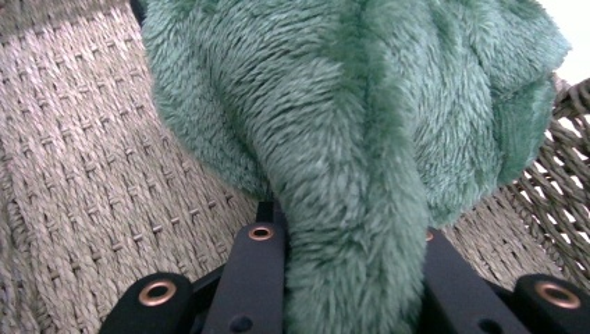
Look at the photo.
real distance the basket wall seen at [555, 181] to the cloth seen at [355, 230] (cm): 15.4
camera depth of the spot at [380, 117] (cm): 6.9
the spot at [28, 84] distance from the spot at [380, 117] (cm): 22.3
